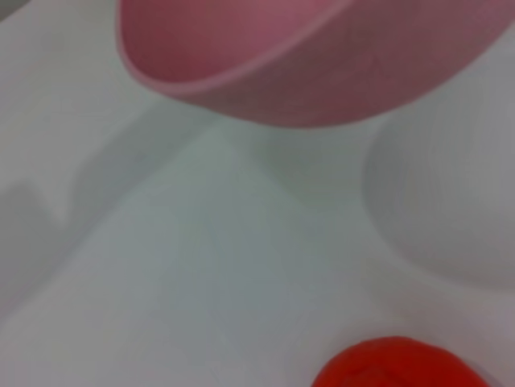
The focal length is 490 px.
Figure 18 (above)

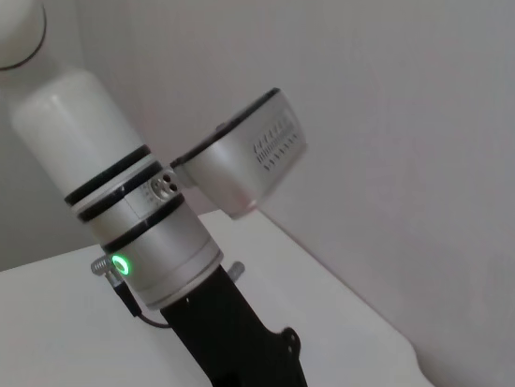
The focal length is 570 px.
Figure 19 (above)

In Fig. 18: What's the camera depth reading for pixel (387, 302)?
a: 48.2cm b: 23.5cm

b

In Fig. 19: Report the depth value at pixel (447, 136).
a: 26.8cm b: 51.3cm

b

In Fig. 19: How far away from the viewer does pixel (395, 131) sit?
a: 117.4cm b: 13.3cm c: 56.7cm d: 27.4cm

c

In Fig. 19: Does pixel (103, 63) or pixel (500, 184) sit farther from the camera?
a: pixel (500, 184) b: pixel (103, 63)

b

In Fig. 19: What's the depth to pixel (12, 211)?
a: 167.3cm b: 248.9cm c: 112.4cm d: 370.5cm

c

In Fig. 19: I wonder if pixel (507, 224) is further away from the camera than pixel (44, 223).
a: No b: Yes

a

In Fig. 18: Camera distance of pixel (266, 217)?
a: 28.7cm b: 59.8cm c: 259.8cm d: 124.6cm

a

